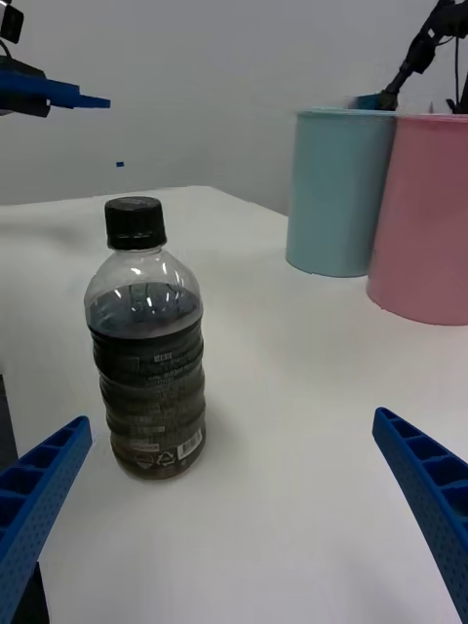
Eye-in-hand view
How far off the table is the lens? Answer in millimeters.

231

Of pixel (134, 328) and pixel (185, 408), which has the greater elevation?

pixel (134, 328)

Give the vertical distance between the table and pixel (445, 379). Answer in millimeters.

0

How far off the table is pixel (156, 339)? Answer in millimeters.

116

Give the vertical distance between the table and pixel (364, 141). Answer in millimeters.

189

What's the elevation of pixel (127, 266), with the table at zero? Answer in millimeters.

151

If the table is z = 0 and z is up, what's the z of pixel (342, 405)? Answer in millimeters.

0

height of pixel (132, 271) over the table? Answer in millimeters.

148

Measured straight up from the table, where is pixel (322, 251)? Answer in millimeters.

38

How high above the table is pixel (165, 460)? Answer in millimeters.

21

